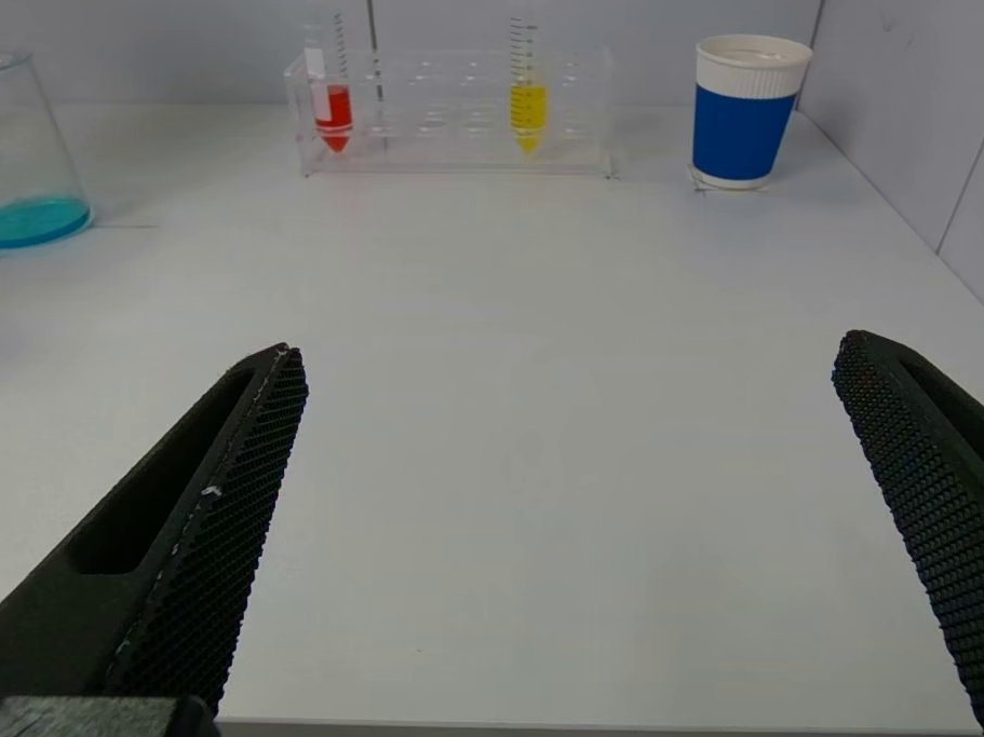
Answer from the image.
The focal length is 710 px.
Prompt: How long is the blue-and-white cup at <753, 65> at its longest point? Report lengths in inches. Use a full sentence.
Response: End to end, the blue-and-white cup at <753, 65> spans about 4.3 inches.

